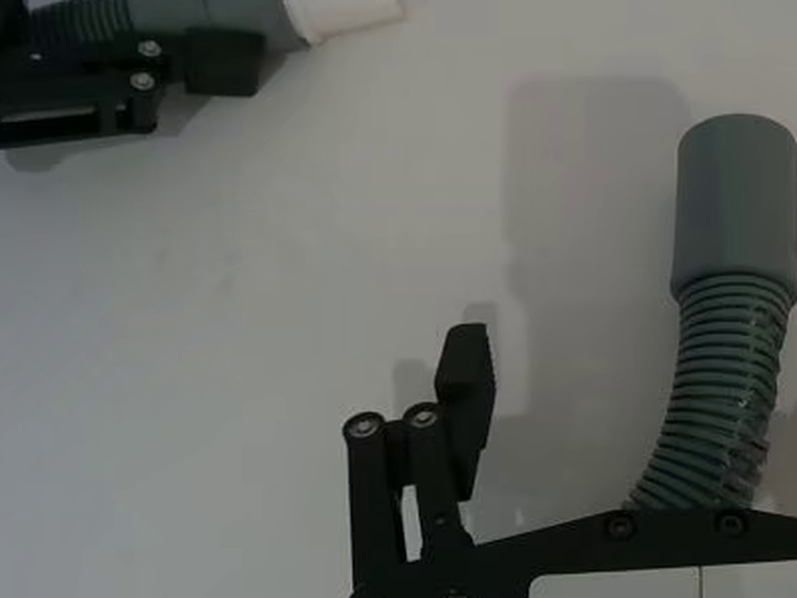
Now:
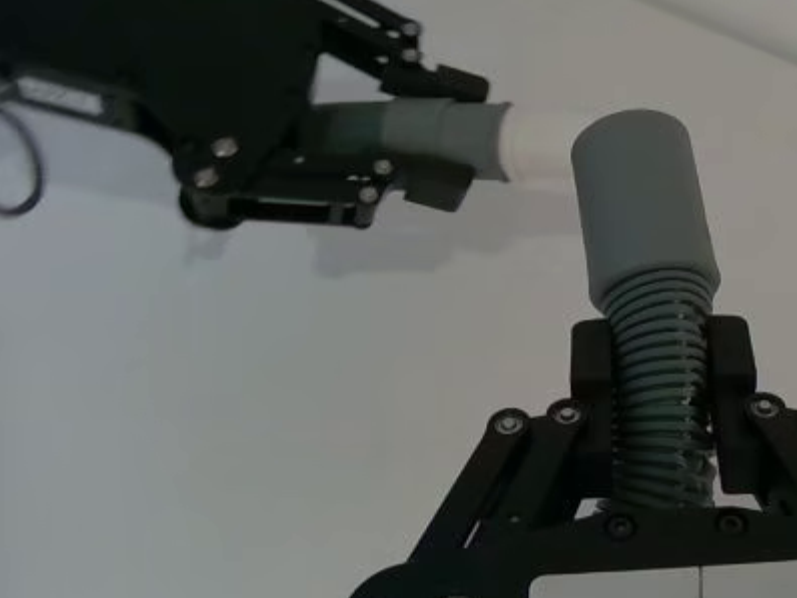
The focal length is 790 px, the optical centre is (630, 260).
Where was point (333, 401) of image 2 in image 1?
[173, 173]
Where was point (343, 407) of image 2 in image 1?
[188, 178]
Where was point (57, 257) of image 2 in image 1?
out of view
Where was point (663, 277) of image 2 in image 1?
moved
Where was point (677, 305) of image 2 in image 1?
moved
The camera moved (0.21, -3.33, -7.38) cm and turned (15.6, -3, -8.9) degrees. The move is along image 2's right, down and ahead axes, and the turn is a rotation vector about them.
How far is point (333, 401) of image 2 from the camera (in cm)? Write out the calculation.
Match in image 1: (173, 173)
Lens distortion: small
Without the rotation = (173, 173) rotated by (-15.6, 3, 8.9) degrees = (230, 323)
Parallax in x = 230 − 333 = -103 px
Pixels from centre = 230 − 630 = -400 px
Depth = (focal length × move right − pixels from centre × move ahead) / parallax = (790 × 0.21 − (-400) × (-7.38)) / (-103) = (165.9 − 2952) / (-103) = -2786.1 / (-103) = 27.0 cm
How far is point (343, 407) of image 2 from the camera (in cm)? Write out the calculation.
Match in image 1: (188, 178)
Lens distortion: small
Without the rotation = (188, 178) rotated by (-15.6, 3, 8.9) degrees = (243, 330)
Parallax in x = 243 − 343 = -100 px
Pixels from centre = 243 − 630 = -387 px
Depth = (focal length × move right − pixels from centre × move ahead) / parallax = (790 × 0.21 − (-387) × (-7.38)) / (-100) = (165.9 − 2856.06) / (-100) = -2690.16 / (-100) = 26.9 cm
